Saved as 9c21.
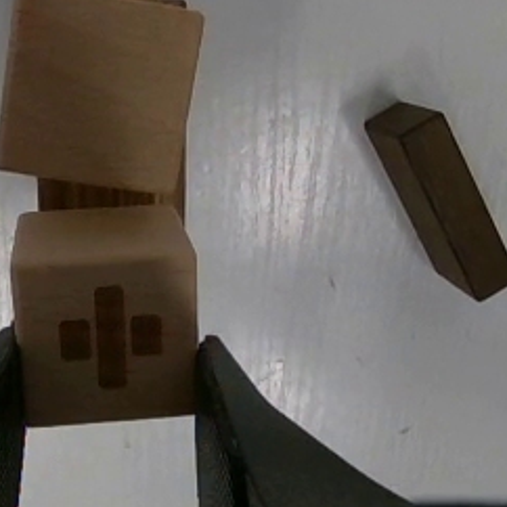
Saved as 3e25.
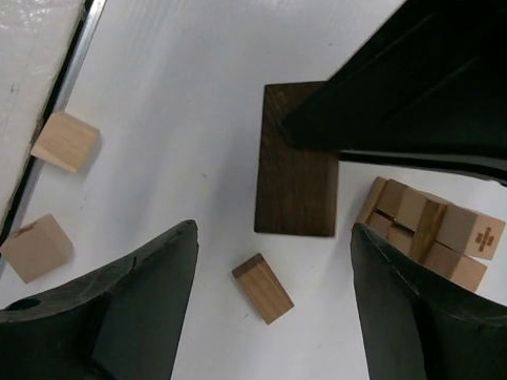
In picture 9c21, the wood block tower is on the left.
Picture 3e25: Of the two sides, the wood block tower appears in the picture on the right.
